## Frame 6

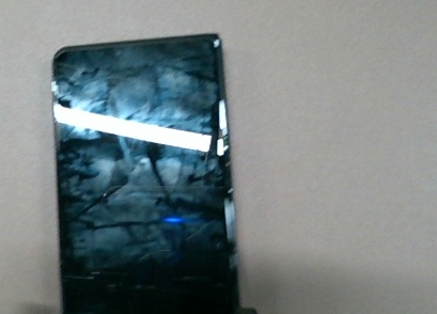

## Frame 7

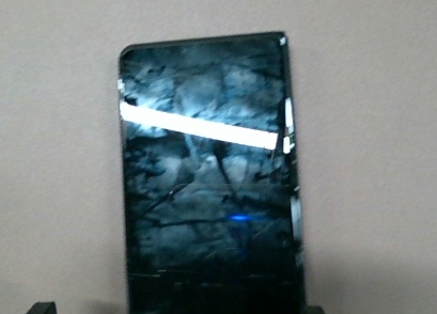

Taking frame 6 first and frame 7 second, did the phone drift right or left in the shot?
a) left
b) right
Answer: b
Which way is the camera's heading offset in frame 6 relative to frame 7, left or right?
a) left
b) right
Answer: b
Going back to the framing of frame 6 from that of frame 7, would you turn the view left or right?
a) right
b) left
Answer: a
